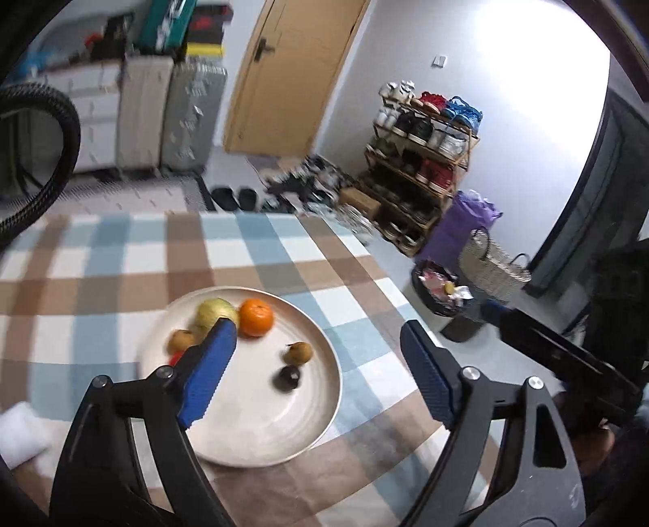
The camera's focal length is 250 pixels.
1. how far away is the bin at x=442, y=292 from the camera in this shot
Depth: 83.4 cm.
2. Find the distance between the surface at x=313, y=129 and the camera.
275.7 cm from the camera.
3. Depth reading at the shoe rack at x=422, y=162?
161.8 cm, roughly.
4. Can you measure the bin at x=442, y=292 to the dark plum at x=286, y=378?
About 76.6 cm apart.
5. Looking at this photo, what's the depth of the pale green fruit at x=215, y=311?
24.5 cm from the camera.
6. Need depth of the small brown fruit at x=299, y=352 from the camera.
Roughly 27.2 cm.
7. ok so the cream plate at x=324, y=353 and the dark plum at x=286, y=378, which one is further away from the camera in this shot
My answer is the cream plate.
